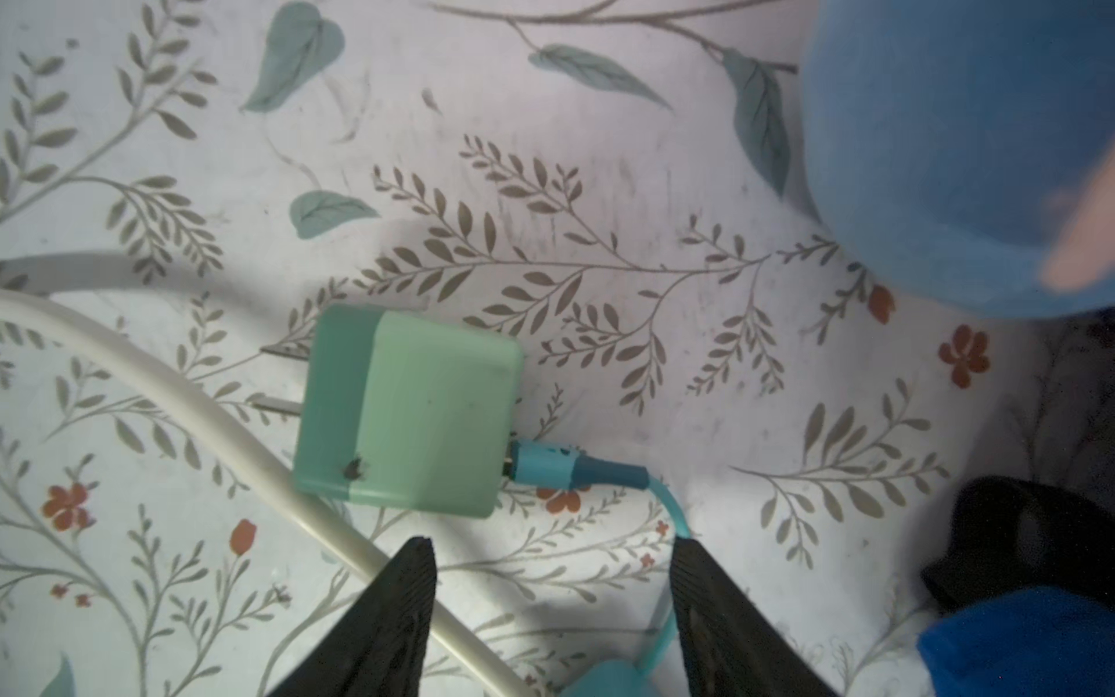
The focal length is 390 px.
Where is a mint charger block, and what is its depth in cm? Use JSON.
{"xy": [409, 410], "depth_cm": 8.7}
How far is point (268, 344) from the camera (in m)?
0.11
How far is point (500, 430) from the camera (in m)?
0.09
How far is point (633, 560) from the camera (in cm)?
11.8
